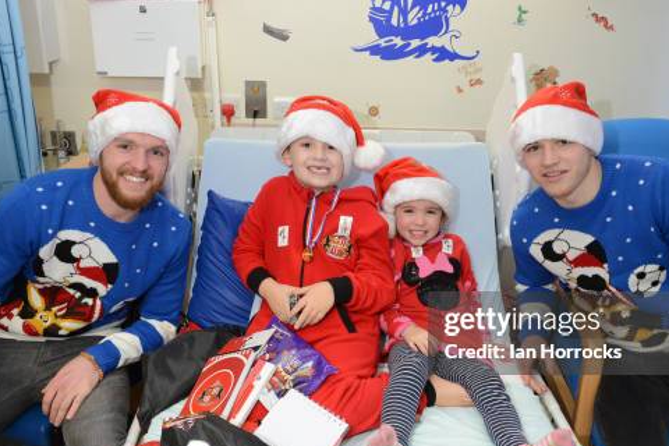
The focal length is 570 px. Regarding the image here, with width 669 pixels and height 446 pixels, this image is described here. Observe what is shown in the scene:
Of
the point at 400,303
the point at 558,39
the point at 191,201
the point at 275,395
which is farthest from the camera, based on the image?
the point at 558,39

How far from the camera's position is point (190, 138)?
2280mm

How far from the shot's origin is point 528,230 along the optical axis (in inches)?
65.7

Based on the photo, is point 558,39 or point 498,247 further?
point 558,39

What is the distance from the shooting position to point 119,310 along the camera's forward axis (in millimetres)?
1699

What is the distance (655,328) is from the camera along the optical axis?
1571 mm

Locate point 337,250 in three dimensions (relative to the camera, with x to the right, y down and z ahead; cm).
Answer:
(1, 9, 183)

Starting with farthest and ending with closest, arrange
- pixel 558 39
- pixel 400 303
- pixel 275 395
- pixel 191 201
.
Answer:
pixel 558 39
pixel 191 201
pixel 400 303
pixel 275 395

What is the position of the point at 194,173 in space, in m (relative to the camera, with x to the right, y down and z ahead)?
(-0.56, -0.20, 2.28)

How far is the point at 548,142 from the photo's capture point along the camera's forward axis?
1.56 metres

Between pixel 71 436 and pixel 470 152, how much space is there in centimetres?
162

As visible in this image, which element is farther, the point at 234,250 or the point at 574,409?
the point at 234,250

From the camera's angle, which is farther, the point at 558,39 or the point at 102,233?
the point at 558,39

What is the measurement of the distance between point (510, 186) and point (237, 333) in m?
1.10

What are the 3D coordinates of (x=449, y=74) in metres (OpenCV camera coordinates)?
(0.59, -0.76, 2.93)

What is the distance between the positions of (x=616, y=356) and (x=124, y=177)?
4.75ft

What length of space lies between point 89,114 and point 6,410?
195cm

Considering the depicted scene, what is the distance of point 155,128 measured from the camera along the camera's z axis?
161cm

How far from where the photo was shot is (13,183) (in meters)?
2.34

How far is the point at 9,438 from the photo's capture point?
1.52 metres

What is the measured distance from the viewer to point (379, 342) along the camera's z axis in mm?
1837

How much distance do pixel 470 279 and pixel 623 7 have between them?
180cm

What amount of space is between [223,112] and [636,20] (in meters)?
2.12
